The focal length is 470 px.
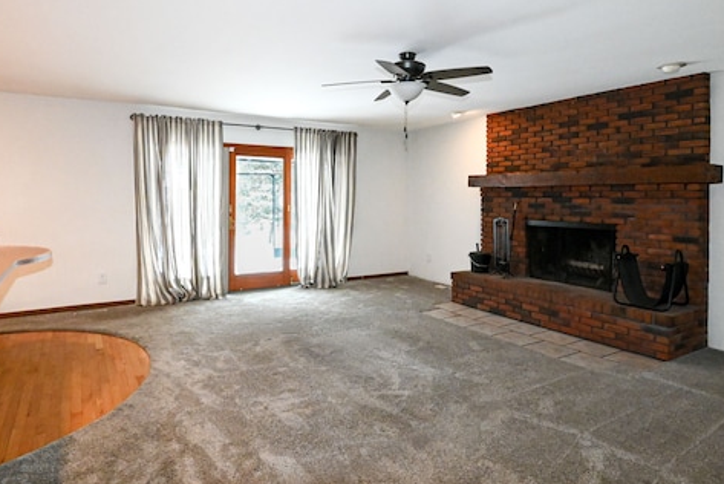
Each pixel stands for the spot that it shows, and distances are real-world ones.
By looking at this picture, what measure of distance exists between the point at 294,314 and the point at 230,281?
58.2 inches

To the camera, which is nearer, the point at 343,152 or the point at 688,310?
the point at 688,310

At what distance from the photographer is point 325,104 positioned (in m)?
5.30

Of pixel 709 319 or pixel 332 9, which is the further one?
pixel 709 319

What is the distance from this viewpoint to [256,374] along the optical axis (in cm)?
347

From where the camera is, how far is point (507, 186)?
18.1 feet

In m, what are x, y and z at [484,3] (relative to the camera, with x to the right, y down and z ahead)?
(0.69, -1.36, 2.63)

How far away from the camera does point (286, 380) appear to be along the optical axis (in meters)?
3.37

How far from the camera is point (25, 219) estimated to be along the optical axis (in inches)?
192

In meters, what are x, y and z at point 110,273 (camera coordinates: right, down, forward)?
(-2.92, 0.36, 5.35)

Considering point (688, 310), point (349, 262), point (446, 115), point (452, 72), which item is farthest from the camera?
point (349, 262)

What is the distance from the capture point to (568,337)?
4.48m

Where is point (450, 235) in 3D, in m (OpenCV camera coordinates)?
(1.29, -0.11, 6.87)

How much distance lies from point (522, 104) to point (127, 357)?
4.84 meters

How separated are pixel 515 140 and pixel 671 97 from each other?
1738mm

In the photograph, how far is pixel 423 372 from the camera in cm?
353

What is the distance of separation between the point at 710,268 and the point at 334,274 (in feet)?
14.1

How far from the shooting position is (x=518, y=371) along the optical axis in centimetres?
359

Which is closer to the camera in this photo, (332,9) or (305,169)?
(332,9)

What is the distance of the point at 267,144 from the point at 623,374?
15.8 feet

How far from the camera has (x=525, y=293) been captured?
4.94 meters

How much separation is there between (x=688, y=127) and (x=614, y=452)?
3120 mm

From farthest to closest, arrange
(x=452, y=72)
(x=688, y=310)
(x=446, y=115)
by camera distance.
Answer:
(x=446, y=115) > (x=688, y=310) > (x=452, y=72)
